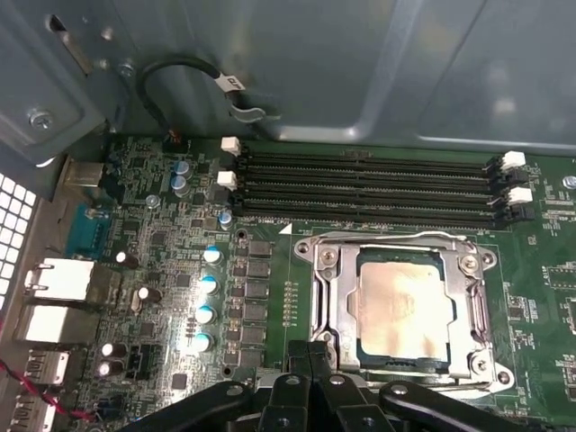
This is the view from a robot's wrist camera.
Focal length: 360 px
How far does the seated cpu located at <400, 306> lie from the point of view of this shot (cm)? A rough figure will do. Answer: 17
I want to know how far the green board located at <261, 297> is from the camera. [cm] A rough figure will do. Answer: 17
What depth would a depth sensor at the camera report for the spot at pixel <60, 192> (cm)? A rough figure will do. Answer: 16
